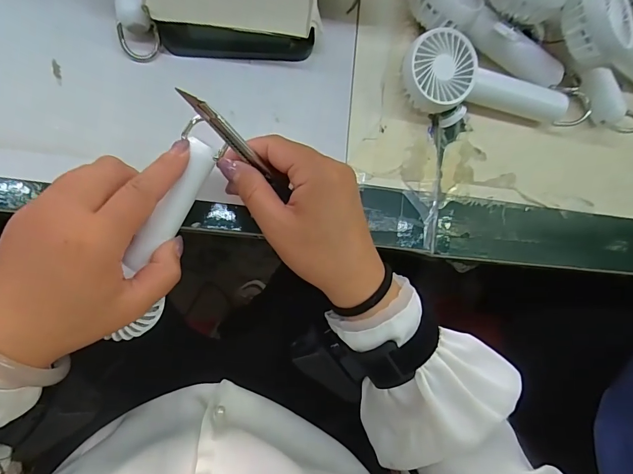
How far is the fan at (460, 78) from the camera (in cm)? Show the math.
Edges: (420, 35), (574, 125)
True size ≈ 14.7 cm
Apparent size = √((574 − 420)² + (125 − 35)²) = 178 px
Focal length ≈ 380 px
Depth = focal length × true size / apparent size = 380 × 14.7 / 178 = 31.4 cm
